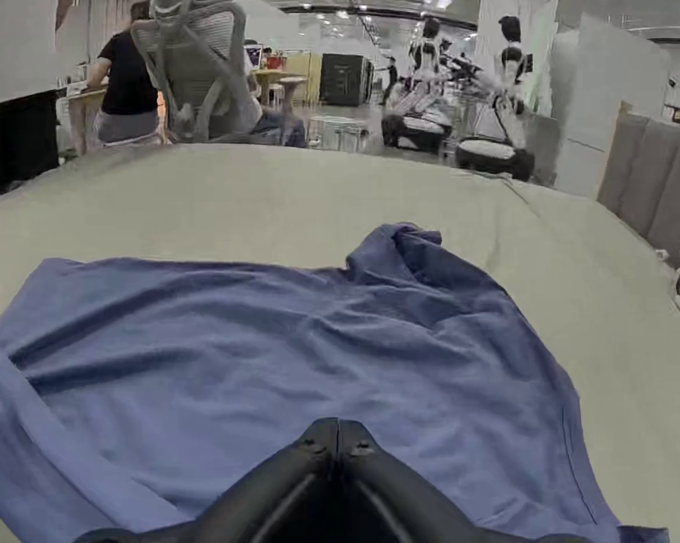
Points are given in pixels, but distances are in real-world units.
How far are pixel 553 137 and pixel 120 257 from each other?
3441 mm

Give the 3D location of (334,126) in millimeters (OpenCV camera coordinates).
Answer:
(-38, -968, 2075)

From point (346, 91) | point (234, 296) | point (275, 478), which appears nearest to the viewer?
point (275, 478)

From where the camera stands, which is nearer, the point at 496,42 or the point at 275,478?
the point at 275,478

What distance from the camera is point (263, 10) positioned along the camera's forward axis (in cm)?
583.5

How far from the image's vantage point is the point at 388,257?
387mm

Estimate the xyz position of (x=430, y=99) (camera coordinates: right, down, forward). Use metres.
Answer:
(1.090, -2.087, 3.561)

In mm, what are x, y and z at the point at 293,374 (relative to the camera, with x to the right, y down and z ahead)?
(-40, 87, 271)

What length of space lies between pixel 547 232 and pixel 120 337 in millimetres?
752

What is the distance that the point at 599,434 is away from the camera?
220mm

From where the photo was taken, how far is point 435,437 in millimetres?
220

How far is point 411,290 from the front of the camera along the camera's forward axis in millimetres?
362

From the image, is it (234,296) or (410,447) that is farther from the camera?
(234,296)

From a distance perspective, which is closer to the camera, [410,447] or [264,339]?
[410,447]

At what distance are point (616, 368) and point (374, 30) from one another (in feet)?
26.894

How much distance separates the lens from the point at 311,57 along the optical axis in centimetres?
648.1

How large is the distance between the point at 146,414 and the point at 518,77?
10.315 feet

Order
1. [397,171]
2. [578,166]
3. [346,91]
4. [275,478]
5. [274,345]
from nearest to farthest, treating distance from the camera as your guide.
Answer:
[275,478], [274,345], [397,171], [578,166], [346,91]

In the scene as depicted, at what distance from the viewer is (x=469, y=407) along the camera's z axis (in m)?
0.244

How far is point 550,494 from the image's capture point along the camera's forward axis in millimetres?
174

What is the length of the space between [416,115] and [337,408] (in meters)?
3.996

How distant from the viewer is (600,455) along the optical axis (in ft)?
0.659

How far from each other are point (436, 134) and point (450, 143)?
294 millimetres
